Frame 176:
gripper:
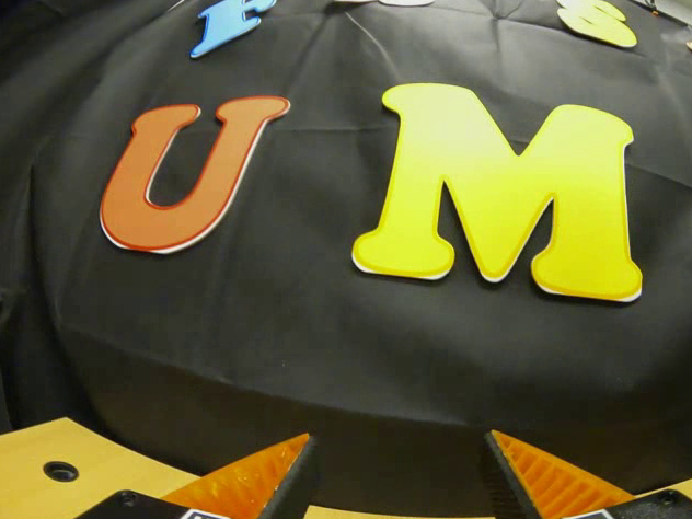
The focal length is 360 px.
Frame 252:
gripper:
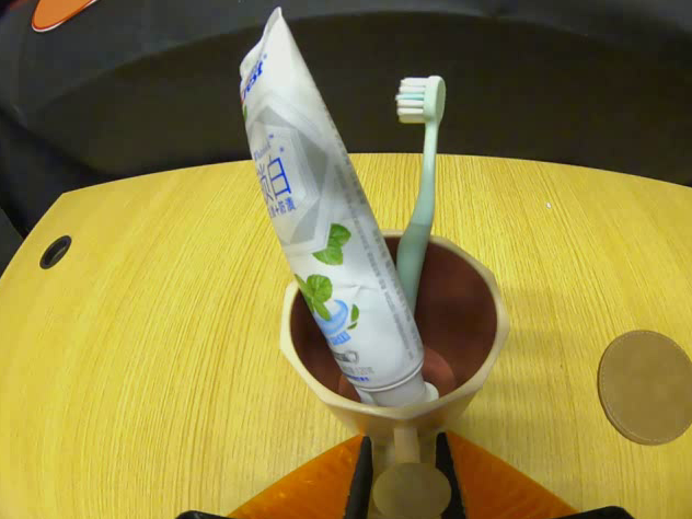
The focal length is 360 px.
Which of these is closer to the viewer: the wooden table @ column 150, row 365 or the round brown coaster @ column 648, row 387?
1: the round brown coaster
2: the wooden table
1
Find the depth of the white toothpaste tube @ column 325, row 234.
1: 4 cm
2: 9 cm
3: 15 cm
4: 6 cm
2
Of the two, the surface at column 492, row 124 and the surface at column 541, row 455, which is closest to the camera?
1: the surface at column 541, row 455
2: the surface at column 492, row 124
1
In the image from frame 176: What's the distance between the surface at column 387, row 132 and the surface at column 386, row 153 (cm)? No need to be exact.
4 cm
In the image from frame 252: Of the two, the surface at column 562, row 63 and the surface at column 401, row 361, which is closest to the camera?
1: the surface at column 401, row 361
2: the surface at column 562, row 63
1
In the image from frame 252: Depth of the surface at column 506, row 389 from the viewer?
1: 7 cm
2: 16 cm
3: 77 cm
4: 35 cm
2
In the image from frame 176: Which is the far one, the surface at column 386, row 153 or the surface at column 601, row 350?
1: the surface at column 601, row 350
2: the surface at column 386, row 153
2
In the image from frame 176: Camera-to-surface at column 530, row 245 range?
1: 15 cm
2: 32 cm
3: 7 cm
2
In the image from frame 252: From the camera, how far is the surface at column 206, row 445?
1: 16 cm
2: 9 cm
1
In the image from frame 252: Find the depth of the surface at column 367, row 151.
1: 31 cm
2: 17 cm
1
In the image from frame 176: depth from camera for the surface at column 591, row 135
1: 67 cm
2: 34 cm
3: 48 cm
2
